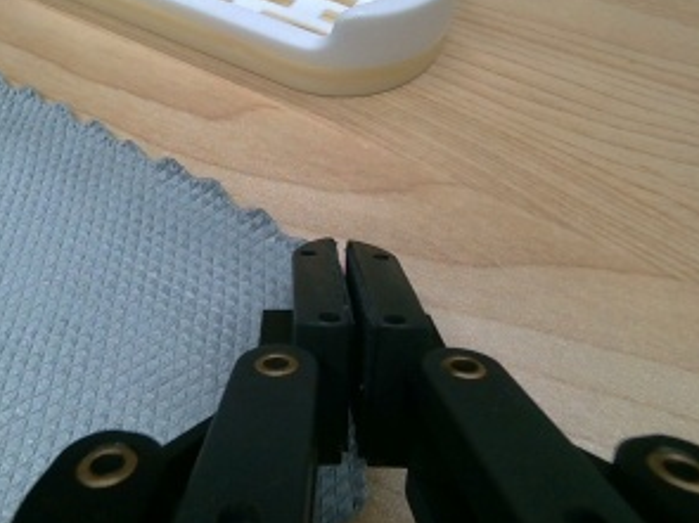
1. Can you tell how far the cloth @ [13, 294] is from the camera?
107 mm
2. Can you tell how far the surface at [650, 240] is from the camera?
128 mm
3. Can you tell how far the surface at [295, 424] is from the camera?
59 mm
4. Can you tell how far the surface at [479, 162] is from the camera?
137 mm
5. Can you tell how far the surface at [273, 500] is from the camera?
48 mm
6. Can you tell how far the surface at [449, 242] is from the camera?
123 mm
